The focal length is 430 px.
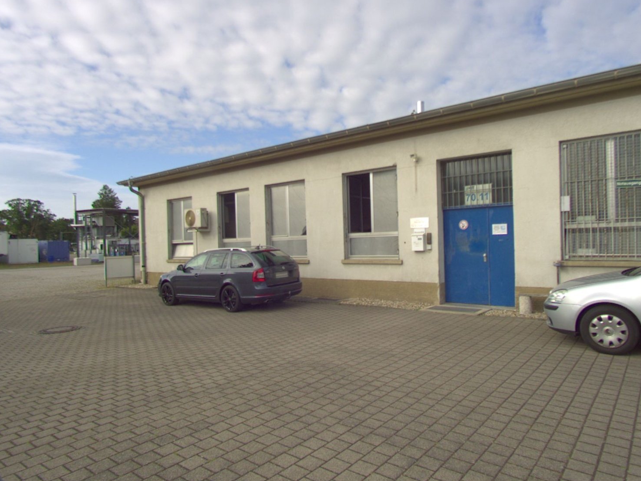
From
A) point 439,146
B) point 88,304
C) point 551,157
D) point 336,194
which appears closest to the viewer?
point 551,157

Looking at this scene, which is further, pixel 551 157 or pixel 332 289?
pixel 332 289

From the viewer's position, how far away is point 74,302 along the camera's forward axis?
563 inches

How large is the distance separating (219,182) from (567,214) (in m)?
10.3

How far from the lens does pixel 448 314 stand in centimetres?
915

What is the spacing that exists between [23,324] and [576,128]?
42.8 ft

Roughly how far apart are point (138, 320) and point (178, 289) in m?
1.24

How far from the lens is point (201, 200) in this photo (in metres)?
15.2

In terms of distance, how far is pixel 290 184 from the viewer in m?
12.6

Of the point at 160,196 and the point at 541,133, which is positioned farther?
the point at 160,196

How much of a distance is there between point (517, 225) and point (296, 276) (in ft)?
16.2

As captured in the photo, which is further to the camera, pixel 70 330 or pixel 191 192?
pixel 191 192

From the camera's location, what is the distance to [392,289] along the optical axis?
10587 millimetres

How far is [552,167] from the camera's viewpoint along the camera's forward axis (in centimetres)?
839

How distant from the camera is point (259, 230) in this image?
13.4m

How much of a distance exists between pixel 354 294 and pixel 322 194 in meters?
2.79

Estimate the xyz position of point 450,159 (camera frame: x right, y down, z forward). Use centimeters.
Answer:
(287, -173, 963)

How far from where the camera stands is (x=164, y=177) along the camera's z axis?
1553 centimetres

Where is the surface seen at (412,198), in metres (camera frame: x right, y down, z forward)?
(2.16, -0.94, 10.20)

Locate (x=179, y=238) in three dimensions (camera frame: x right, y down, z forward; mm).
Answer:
(-5344, -61, 16348)

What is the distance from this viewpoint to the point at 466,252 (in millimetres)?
9762

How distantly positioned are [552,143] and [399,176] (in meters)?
3.27

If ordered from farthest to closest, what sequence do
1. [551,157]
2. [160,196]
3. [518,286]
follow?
[160,196] > [518,286] > [551,157]
